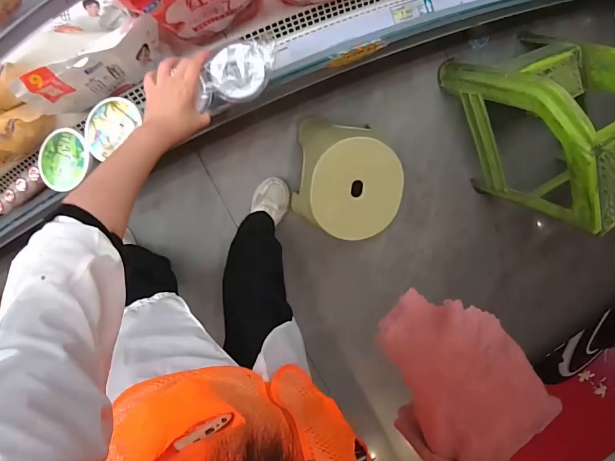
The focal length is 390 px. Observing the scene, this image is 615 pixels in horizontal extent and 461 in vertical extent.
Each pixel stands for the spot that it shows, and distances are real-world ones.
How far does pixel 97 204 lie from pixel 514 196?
3.322 feet

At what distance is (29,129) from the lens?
0.55m

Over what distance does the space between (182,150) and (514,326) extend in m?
1.45

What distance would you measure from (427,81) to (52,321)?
1.10 m

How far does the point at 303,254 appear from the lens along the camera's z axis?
1.21m

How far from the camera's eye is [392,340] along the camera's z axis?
38.4 cm

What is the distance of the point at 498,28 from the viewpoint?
102.4 cm

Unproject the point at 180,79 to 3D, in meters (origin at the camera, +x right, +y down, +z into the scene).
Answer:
(-0.160, -0.191, 0.452)

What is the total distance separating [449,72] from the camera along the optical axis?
0.99 m

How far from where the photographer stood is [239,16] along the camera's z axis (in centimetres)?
61.6

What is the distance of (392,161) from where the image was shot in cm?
89.9

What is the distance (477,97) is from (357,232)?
18.91 inches

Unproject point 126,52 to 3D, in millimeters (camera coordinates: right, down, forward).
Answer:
(-283, -278, 522)

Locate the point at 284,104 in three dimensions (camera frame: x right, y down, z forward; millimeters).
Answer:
(-59, -333, 998)

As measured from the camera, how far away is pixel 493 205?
1.22 metres

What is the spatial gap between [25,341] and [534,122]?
139.0cm

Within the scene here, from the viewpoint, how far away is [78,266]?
0.24 meters
